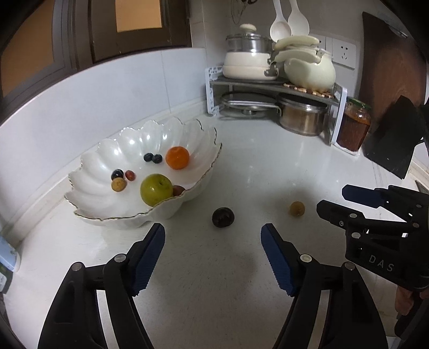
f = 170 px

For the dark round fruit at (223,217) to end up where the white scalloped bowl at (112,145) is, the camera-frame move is 24 cm to the left, 13 cm up and 11 cm forward.
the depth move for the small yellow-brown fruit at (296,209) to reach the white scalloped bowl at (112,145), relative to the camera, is farther
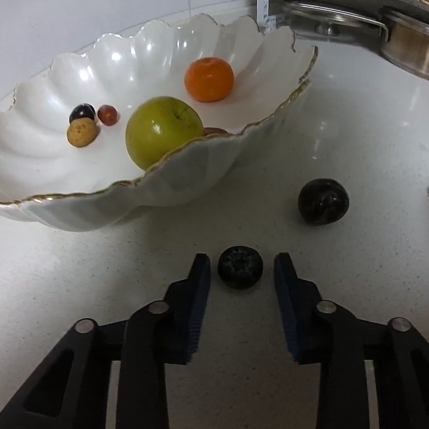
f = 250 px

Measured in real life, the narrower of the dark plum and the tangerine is the dark plum.
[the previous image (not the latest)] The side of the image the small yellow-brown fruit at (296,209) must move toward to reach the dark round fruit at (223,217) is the left.
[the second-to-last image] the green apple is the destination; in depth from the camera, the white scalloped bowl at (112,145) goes closer
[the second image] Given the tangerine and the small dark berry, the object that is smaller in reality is the small dark berry.
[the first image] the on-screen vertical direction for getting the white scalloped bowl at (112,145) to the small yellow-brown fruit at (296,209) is down
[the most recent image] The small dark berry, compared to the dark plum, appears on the left side in the image.
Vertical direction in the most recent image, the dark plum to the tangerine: up.
